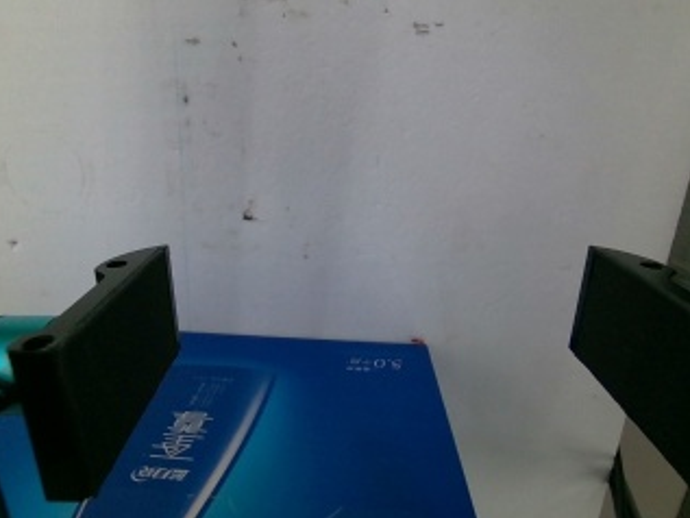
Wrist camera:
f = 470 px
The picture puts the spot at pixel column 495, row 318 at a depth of 31 cm.
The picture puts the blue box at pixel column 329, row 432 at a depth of 22 cm.
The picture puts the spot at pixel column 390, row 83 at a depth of 27 cm.
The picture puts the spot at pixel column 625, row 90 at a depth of 27 cm.
